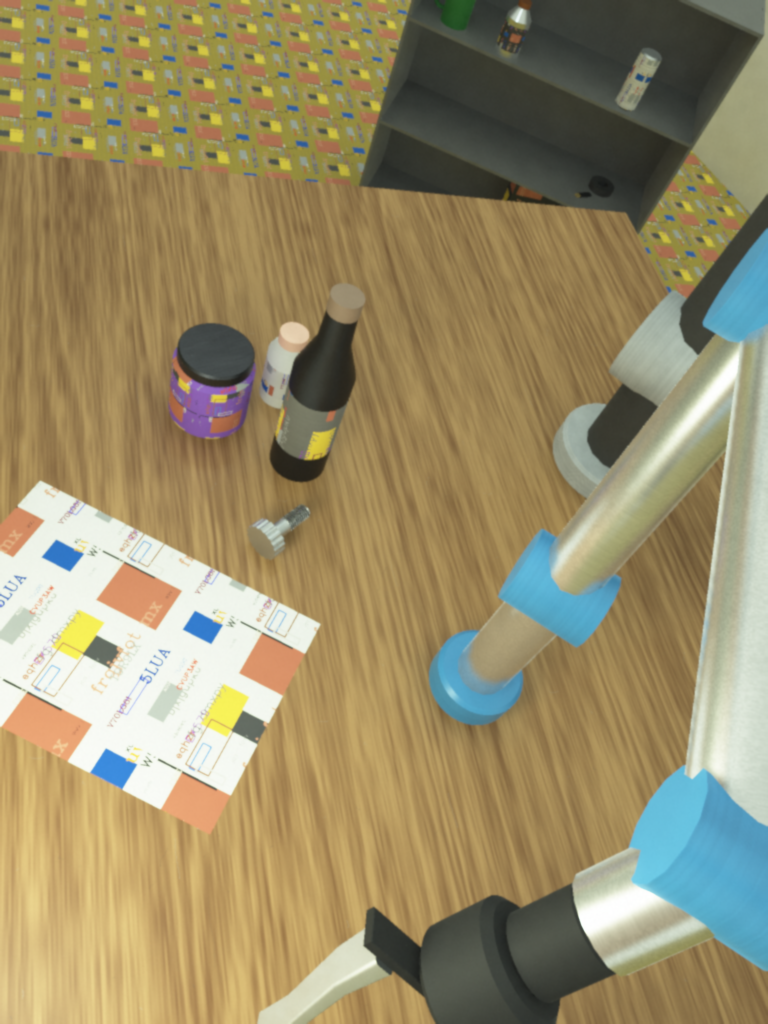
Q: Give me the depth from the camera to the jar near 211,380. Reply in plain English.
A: Its depth is about 31.1 inches.
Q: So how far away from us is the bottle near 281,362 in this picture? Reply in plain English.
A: Around 33.8 inches.
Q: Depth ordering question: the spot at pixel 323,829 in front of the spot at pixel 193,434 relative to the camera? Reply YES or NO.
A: YES
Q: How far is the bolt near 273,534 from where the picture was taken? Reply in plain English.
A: 30.7 inches or so.
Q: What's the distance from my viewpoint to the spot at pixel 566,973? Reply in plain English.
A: The spot at pixel 566,973 sits about 15.6 inches away.
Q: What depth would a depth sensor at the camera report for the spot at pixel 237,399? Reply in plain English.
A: Depth: 32.4 inches.
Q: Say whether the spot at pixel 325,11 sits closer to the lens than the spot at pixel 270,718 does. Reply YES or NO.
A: NO
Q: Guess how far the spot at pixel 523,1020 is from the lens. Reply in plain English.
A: The camera is 15.6 inches from the spot at pixel 523,1020.
